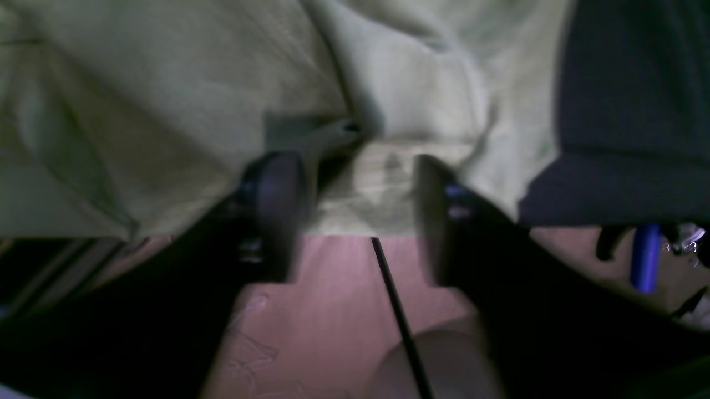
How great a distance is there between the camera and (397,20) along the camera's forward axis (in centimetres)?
12.1

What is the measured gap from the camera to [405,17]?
4.79 inches

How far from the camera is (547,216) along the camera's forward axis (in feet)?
0.66

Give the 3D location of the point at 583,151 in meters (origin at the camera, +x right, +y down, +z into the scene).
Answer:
(0.136, -0.029, 0.181)

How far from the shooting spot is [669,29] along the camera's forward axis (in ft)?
0.51

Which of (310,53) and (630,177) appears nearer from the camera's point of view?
(310,53)

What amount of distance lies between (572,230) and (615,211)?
31 millimetres

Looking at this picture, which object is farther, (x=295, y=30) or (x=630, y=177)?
(x=630, y=177)

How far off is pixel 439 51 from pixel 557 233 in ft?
0.51

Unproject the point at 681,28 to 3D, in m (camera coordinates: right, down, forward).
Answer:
(0.170, -0.090, 0.155)

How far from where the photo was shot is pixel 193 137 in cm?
13.0

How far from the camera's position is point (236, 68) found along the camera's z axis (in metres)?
0.12

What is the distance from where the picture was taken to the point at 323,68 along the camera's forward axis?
4.86 inches

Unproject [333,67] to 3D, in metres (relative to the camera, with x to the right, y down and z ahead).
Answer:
(-0.009, -0.053, 0.123)

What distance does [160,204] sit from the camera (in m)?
0.14

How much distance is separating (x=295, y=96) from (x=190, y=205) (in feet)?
0.23

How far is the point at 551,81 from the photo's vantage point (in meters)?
0.15

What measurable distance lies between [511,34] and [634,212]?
0.17 metres

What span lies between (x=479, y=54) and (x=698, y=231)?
244mm

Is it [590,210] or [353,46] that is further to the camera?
[590,210]

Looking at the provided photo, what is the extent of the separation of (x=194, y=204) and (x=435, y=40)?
0.13 meters
